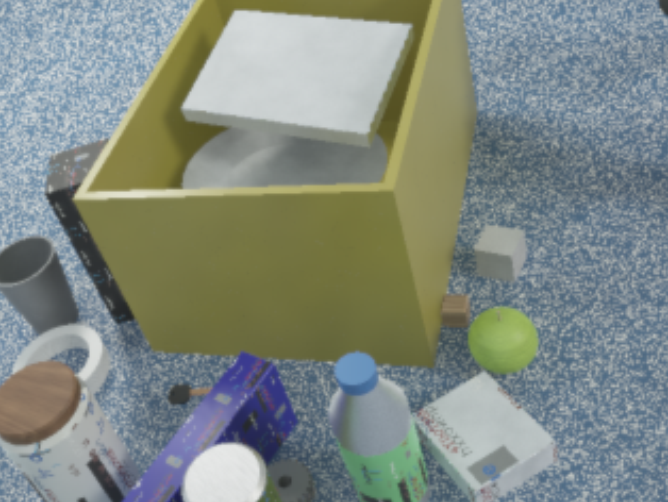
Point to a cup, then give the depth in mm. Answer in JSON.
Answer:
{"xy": [39, 292], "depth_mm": 933}

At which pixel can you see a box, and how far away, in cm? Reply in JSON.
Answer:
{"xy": [483, 439], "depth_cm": 75.0}

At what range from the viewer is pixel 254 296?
83.3 cm

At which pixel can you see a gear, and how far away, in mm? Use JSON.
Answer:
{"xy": [292, 486], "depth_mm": 764}

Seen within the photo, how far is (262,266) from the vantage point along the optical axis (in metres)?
0.80

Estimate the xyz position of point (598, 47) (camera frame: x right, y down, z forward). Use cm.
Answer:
(33.4, -26.0, 116.3)

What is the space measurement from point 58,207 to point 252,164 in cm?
21.6

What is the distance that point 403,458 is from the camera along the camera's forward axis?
0.69 metres

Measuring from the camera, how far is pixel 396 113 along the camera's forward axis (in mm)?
1134

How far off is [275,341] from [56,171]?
282mm

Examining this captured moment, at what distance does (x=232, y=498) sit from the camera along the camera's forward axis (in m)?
0.64

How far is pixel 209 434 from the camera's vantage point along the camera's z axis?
2.405 ft

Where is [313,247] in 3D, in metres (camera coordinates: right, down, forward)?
(-0.018, -0.003, 0.767)

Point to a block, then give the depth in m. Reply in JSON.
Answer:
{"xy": [501, 254], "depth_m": 0.884}

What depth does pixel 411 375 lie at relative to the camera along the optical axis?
0.85 meters

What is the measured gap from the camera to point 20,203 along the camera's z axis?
1.20 meters
